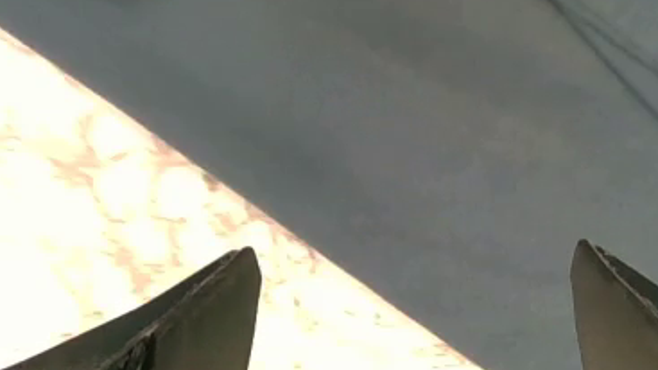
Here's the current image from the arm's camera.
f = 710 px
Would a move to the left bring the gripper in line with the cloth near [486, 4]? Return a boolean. False
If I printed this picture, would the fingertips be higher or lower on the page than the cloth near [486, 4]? Lower
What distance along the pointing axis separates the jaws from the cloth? Around 5.5 inches
